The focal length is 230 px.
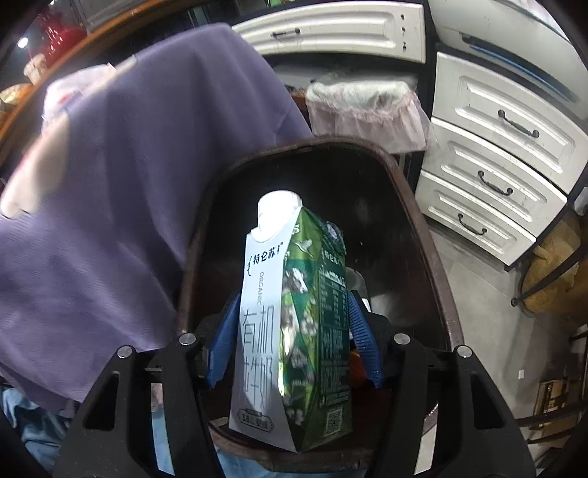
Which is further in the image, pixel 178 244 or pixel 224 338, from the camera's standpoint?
pixel 178 244

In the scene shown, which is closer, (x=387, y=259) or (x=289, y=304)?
(x=289, y=304)

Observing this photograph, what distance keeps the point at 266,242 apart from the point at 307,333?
4.9cm

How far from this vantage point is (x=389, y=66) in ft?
1.357

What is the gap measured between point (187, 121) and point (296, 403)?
20.4cm

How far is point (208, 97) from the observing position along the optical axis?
17.0 cm

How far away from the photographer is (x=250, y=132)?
0.244m

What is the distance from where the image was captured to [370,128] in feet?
1.736

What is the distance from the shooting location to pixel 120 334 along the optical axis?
113 mm

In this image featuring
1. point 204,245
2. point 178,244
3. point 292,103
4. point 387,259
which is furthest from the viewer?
point 292,103

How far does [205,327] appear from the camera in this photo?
0.286 ft

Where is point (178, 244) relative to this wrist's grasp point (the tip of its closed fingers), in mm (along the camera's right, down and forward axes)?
(-105, -31, 56)

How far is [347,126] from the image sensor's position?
0.576 m

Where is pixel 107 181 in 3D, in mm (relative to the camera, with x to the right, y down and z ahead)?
(-114, -34, 100)

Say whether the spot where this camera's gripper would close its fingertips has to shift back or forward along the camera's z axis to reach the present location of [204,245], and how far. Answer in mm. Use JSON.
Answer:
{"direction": "forward", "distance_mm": 77}

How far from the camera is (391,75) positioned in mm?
429

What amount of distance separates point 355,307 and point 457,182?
0.586m

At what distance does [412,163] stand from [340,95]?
280 millimetres

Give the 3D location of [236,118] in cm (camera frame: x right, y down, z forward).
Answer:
(-6.3, -13.0, 21.7)

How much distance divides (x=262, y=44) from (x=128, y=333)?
82.1cm

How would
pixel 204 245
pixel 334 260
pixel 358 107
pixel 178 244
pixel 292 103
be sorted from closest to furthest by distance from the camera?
pixel 334 260 < pixel 178 244 < pixel 204 245 < pixel 292 103 < pixel 358 107

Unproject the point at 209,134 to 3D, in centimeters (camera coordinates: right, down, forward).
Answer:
(-8.4, -10.3, 19.8)

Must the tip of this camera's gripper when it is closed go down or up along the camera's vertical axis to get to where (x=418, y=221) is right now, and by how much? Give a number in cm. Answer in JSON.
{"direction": "up", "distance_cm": 4.9}

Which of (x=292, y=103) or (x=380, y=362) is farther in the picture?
(x=292, y=103)

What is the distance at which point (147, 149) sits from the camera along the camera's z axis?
0.123 metres

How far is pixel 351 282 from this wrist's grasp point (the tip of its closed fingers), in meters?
0.323

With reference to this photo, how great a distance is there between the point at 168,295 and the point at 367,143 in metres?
0.242
